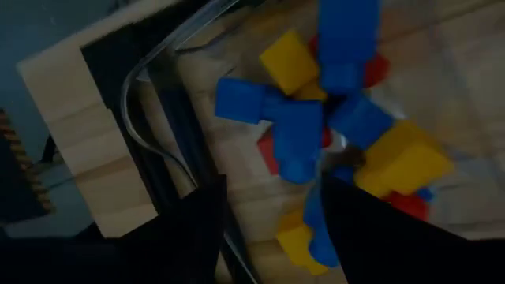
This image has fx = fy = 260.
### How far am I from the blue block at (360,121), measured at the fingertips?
10.6 centimetres

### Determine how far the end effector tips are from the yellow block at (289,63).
11.1 centimetres

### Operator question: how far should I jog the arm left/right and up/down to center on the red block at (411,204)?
right by 10.0 centimetres; down by 4.5 centimetres

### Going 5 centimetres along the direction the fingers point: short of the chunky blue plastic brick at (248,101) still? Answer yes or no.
yes

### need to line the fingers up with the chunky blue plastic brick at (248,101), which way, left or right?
left

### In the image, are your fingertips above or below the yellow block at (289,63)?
below

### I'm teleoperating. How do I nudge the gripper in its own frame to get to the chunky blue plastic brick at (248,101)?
left by 1.5 centimetres; up by 2.1 centimetres; forward by 9.0 centimetres

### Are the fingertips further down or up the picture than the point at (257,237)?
up

